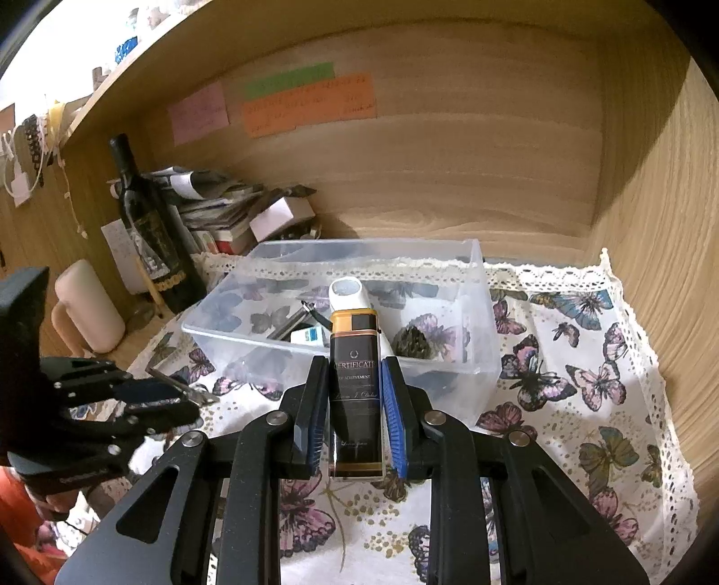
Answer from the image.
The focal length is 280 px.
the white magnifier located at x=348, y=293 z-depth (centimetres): 28.0
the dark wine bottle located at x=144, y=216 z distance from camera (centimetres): 28.0
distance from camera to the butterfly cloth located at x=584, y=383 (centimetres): 18.0
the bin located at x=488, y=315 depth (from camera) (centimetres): 17.3
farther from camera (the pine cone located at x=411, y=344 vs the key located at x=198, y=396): pine cone
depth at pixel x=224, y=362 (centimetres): 23.4
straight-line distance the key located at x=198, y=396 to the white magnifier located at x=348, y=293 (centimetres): 17.2
